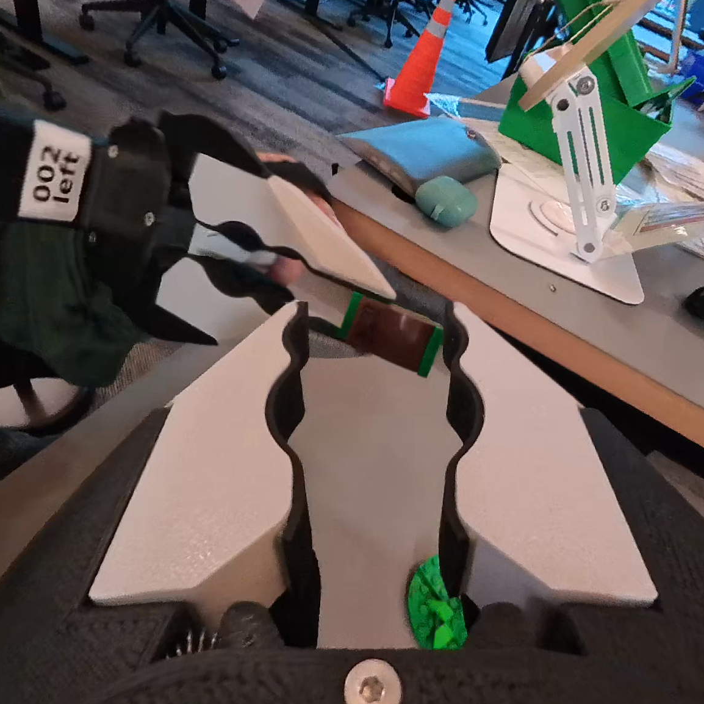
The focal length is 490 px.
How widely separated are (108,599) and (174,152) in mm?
188

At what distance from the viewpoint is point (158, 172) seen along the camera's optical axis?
20.8 centimetres

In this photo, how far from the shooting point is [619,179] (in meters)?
0.65

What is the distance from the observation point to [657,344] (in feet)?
1.39

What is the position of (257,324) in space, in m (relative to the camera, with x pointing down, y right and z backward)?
(-0.011, -0.034, -0.184)

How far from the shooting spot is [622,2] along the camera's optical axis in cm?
29.0

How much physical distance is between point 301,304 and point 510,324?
316 mm

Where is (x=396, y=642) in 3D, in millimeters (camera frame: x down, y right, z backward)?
(162, 26, -276)

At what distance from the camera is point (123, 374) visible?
3.581 ft

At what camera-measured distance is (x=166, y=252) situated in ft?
0.71

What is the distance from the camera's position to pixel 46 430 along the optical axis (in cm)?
108.9

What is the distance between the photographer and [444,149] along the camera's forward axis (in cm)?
53.0

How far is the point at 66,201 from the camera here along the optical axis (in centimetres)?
22.5

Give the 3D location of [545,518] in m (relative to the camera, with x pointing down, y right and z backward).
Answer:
(0.024, 0.029, -0.071)

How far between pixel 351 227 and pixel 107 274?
9.66 inches
